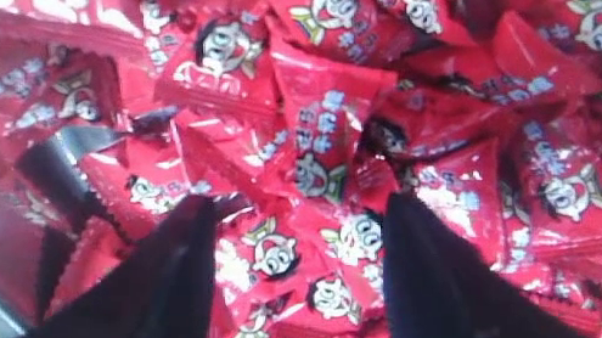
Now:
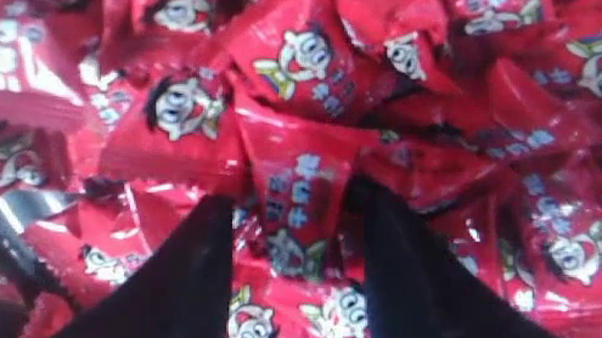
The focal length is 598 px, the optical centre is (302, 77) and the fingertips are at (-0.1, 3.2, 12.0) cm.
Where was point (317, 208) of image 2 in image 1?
[340, 136]
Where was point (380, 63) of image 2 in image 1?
[399, 19]
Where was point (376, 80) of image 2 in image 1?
[395, 35]
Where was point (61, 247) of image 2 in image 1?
[110, 178]
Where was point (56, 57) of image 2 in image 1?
out of view
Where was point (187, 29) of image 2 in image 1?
out of view
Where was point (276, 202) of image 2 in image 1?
[305, 131]
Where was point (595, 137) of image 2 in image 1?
[589, 87]
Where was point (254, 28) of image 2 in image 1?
out of view
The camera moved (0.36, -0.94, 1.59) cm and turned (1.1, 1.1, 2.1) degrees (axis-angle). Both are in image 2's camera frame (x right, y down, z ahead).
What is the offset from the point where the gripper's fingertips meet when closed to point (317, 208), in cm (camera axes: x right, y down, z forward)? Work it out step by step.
Match in image 1: (340, 136)
Lens distortion: small
With the camera's turn undone = (340, 136) rotated by (-1.1, -1.1, -2.1) degrees = (331, 146)
Shift in y = 146 - 208 = -62 px
Pixels from centre = 146 - 77 = 69 px
Depth = (focal length * move down - pixels from centre * move ahead) / shift = (598 * (-0.94) - 69 * 1.59) / (-62) = (-562.12 - 109.71) / (-62) = -671.83 / (-62) = 10.8 cm
Right of the camera = (x - centre x) * depth / focal length = (317 - 302) * 10.8 / 598 = 0.3 cm
Down from the camera = (y - centre y) * depth / focal length = (208 - 77) * 10.8 / 598 = 2.4 cm
Offset = (right, down, depth) - fingertips = (0.3, 2.4, 10.8) - (-0.1, 3.2, 12.0) = (0.4, -0.8, -1.2) cm
If I closed now, would that point be between the fingertips? maybe
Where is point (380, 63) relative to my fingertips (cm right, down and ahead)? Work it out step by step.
Match in image 1: (399, 19)
Lens distortion: small
With the camera's turn undone = (399, 19) rotated by (-1.1, -1.1, -2.1) degrees = (385, 27)
Shift in y = 27 - 63 = -36 px
Pixels from centre = 27 - 77 = -50 px
Depth = (focal length * move down - pixels from centre * move ahead) / shift = (598 * (-0.94) - (-50) * 1.59) / (-36) = (-562.12 - (-79.5)) / (-36) = -482.62 / (-36) = 13.4 cm
Right of the camera = (x - centre x) * depth / focal length = (380 - 302) * 13.4 / 598 = 1.7 cm
Down from the camera = (y - centre y) * depth / focal length = (63 - 77) * 13.4 / 598 = -0.3 cm
Offset = (right, down, depth) - fingertips = (1.7, -0.3, 13.4) - (-0.1, 3.2, 12.0) = (1.8, -3.5, 1.4) cm
If I closed now, would that point be between the fingertips? no
